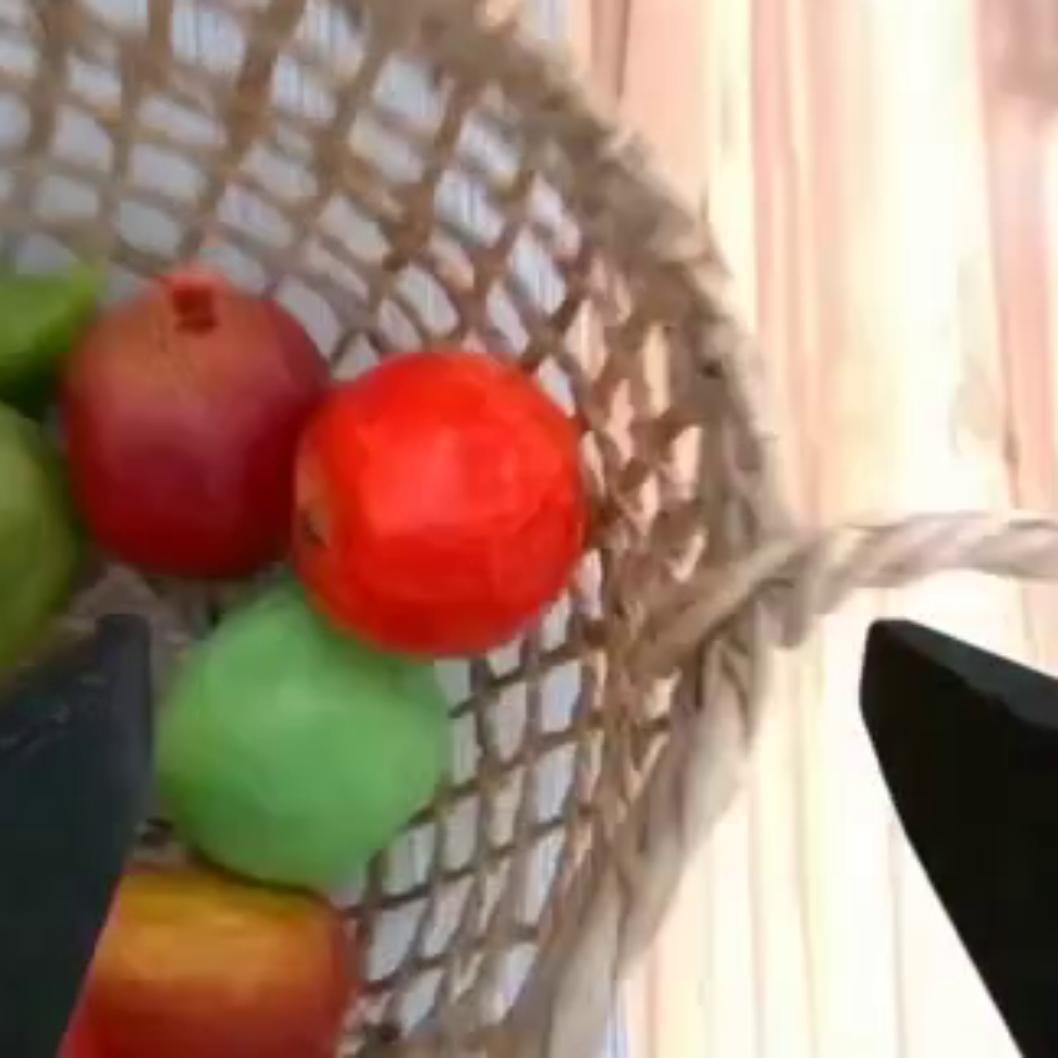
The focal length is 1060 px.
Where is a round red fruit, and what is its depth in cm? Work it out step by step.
Pixel: (439, 452)
Edge pixels: (439, 354), (439, 654)
Apparent size = 654 - 354 = 300 px
Physical size ≈ 7.2 cm
Depth = focal length · physical size / apparent size = 1060 · 7.2 / 300 = 25.4 cm
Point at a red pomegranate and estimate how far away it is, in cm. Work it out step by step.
Pixel: (197, 383)
Edge pixels: (147, 569), (221, 285)
Apparent size = √((221 - 147)² + (569 - 285)²) = 293 px
Physical size ≈ 7.6 cm
Depth = focal length · physical size / apparent size = 1060 · 7.6 / 293 = 27.5 cm
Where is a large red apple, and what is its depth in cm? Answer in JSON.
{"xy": [220, 977], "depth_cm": 23.4}
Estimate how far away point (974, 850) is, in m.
0.089
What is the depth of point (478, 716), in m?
0.289
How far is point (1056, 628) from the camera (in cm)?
42.3
